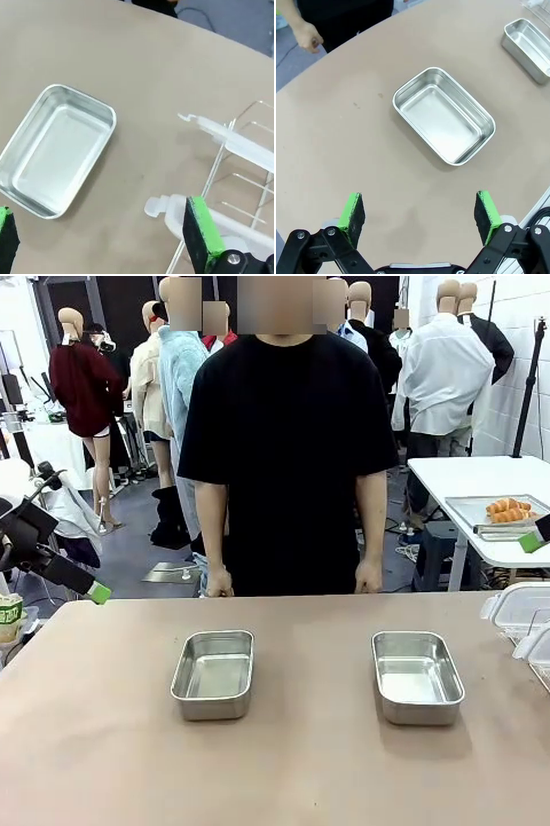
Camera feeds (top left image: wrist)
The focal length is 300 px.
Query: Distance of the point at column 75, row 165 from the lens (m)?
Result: Approximately 0.453 metres
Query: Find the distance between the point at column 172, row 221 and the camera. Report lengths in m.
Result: Approximately 0.291 metres
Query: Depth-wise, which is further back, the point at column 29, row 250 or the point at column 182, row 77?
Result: The point at column 182, row 77
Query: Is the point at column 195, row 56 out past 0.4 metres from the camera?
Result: Yes
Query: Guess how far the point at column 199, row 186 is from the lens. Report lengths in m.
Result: Approximately 0.443 metres
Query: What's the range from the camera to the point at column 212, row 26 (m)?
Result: Approximately 1.637 metres
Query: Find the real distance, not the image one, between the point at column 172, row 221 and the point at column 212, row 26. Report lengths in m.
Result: Approximately 1.585 metres
